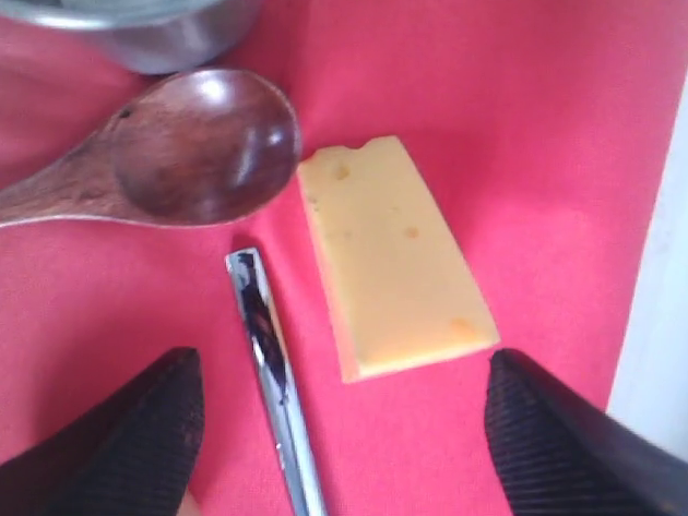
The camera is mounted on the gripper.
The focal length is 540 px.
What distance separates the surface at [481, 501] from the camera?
17.8 cm
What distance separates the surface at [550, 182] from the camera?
17.2 cm
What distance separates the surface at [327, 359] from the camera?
16.7 cm
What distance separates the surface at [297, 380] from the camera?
16.6 cm
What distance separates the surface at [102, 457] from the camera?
7.5 cm
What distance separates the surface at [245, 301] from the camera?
15.8 cm
